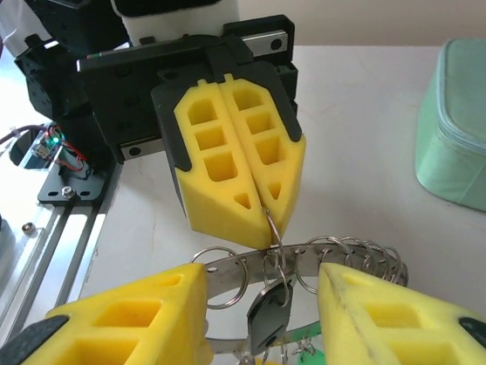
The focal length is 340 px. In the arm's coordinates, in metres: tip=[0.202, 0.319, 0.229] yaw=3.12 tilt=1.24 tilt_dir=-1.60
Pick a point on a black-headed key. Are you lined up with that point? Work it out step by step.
Black-headed key: at (267, 317)
Where the gripper would land if it went straight down: (259, 317)
Error right in the picture ≈ 0.003 m
Error up in the picture ≈ 0.001 m
Picture right, in the arm's axes = (cos(yaw), sin(yaw)) = (cos(3.12), sin(3.12)) = (-1.000, 0.022)
Picture up, in the arm's axes = (-sin(yaw), cos(yaw)) = (-0.022, -1.000)
Move = error right × picture right + error up × picture up = 0.003 × (-1.000, 0.022) + 0.001 × (-0.022, -1.000) = (-0.003, -0.001) m
Goal = tip + move = (0.202, 0.319) + (-0.003, -0.001) = (0.199, 0.318) m
Distance to move = √((-0.003)² + (-0.001)²) = 0.003 m
Lined up (within 0.02 m)? 0.003 < 0.02, so yes
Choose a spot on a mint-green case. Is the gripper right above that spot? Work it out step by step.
Mint-green case: at (482, 136)
Where the gripper would land if it went straight down: (259, 317)
Error right in the picture ≈ 0.219 m
Error up in the picture ≈ 0.206 m
Picture right, in the arm's axes = (cos(yaw), sin(yaw)) = (cos(3.12), sin(3.12)) = (-1.000, 0.022)
Picture up, in the arm's axes = (-sin(yaw), cos(yaw)) = (-0.022, -1.000)
Move = error right × picture right + error up × picture up = 0.219 × (-1.000, 0.022) + 0.206 × (-0.022, -1.000) = (-0.224, -0.201) m
Goal = tip + move = (0.202, 0.319) + (-0.224, -0.201) = (-0.022, 0.118) m
Distance to move = √((-0.224)² + (-0.201)²) = 0.301 m
Lined up (within 0.02 m)? 0.301 ≥ 0.02, so no
